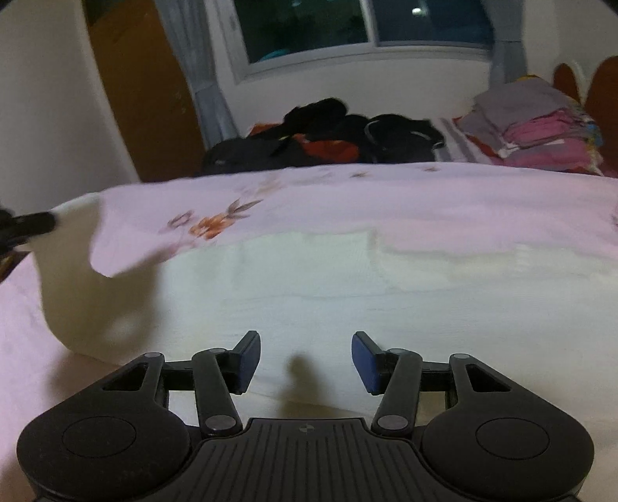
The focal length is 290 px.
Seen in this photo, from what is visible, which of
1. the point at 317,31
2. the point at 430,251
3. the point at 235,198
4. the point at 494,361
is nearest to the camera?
the point at 494,361

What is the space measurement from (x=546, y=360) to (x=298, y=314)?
0.186 m

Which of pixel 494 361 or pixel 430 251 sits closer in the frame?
pixel 494 361

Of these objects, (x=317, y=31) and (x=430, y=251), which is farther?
(x=317, y=31)

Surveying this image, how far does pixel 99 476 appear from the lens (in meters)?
0.030

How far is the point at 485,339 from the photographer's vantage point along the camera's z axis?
164 mm

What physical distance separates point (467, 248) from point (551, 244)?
0.098 m

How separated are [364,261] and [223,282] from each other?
0.129 meters

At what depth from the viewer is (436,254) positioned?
23.8 cm

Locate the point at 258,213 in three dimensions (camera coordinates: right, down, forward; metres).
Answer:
(-0.060, -0.045, 0.344)

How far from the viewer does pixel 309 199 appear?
348 mm

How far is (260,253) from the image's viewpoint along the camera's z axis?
0.920 ft

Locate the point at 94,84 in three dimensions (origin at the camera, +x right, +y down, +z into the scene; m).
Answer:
(-1.808, -1.461, 1.681)

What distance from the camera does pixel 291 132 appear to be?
1.289 meters

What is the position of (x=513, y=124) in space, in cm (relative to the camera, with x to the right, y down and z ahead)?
(87.7, -55.6, 94.3)

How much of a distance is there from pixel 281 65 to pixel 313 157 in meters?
1.032

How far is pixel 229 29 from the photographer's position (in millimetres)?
1438

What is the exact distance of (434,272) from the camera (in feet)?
0.729

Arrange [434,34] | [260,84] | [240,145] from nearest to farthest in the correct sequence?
[240,145] → [434,34] → [260,84]

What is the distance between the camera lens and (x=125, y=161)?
2.150m

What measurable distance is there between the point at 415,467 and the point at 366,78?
1.851 m

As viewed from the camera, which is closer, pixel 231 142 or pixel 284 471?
pixel 284 471

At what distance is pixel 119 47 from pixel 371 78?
1900mm
